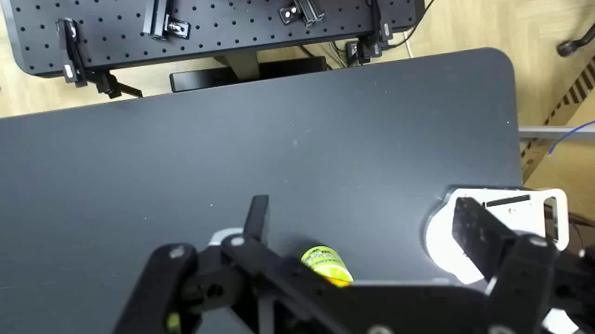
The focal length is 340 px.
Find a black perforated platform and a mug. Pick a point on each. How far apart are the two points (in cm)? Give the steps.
Black perforated platform: at (223, 27), depth ≈ 55.8 cm
Mug: at (324, 259), depth ≈ 57.2 cm
Gap in the image plane ≈ 41.9 cm
Depth gap = 57.2 − 55.8 = 1.4 cm
Distance = √(gap in the image plane² + depth gap²) = √(41.9² + 1.4²) = 41.9 cm
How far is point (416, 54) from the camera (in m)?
1.273
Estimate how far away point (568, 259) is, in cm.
11.4
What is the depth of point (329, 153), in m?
0.633
